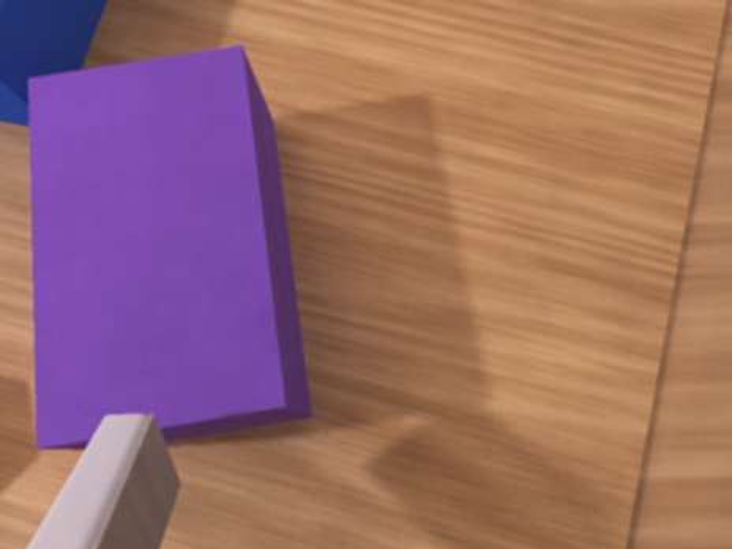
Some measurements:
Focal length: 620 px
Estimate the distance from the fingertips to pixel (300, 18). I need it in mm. 133 millimeters
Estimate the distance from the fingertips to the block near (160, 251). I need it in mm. 72 millimeters
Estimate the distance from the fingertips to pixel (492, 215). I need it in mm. 72 millimeters
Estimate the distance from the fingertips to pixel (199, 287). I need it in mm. 60 millimeters
